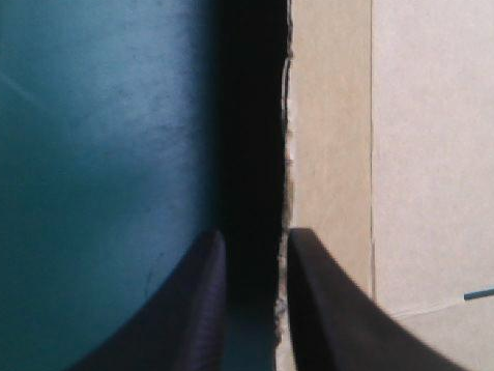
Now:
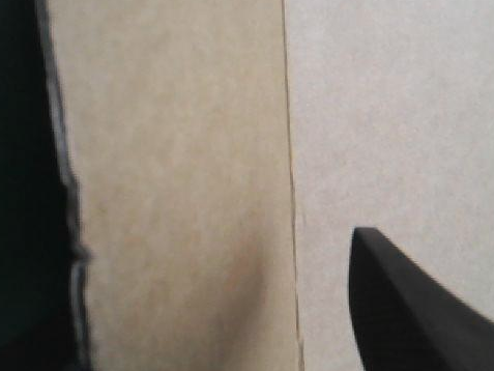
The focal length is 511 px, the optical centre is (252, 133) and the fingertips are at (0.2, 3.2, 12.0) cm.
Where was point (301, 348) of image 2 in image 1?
[373, 246]
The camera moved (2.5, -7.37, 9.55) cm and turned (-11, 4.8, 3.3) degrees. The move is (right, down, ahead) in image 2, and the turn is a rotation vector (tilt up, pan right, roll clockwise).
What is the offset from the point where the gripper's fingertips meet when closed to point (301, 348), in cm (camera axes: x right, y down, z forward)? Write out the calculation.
Same point in image 1: (373, 246)
Lens distortion: small
Without the rotation = (373, 246) rotated by (11, -4.8, -3.3) degrees = (330, 139)
Parallax in y = 139 - 348 = -209 px
Pixels from centre = 139 - 133 = 6 px
Depth = (focal length · move down - pixels from centre · move ahead) / parallax = (511 · (-7.37) - 6 · 9.55) / (-209) = (-3766.07 - 57.3) / (-209) = -3823.37 / (-209) = 18.3 cm
Right of the camera = (x - centre x) · depth / focal length = (301 - 252) · 18.3 / 511 = 1.8 cm
Down from the camera = (y - centre y) · depth / focal length = (348 - 133) · 18.3 / 511 = 7.7 cm
From the fingertips = (right, down, depth) - fingertips = (1.8, 7.7, 18.3) - (0.2, 3.2, 12.0) = (1.6, 4.5, 6.3) cm
Between the fingers? no
